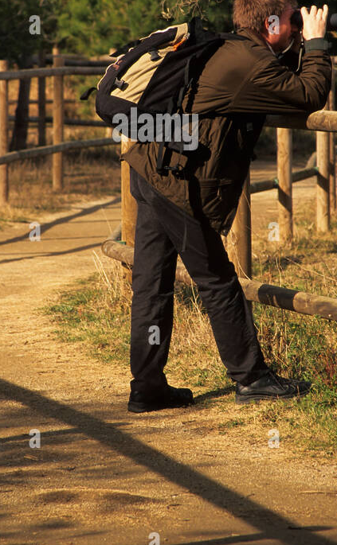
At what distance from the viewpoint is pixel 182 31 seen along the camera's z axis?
14.4 ft

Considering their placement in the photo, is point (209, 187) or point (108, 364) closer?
point (209, 187)

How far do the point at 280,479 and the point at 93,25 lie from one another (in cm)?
1245

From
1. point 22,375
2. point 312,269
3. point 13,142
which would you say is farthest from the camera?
point 13,142

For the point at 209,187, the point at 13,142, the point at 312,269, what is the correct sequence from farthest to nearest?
the point at 13,142 > the point at 312,269 > the point at 209,187

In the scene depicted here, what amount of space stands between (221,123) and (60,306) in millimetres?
2917

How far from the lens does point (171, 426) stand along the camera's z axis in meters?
4.75

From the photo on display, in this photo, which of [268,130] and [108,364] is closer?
[108,364]

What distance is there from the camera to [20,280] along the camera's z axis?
316 inches

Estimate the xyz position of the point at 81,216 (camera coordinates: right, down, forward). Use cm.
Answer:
(-90, -58, 1127)

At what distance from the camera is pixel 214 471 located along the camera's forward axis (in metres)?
4.21

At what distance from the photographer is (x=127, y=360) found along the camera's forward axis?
5.81m

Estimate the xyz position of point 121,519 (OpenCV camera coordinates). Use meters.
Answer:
(-0.16, 0.82, 3.71)

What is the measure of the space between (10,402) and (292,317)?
1.92 meters

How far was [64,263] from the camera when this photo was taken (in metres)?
8.64

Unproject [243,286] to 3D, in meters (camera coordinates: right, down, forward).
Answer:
(0.35, 0.06, 5.12)

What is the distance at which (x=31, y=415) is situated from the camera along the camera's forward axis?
4906 millimetres

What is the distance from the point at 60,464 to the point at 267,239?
5.44 metres

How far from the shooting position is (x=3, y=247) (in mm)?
9492

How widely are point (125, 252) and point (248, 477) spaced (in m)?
2.23

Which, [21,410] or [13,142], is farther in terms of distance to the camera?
[13,142]

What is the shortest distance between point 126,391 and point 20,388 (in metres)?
0.51

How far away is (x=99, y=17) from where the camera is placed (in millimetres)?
15701
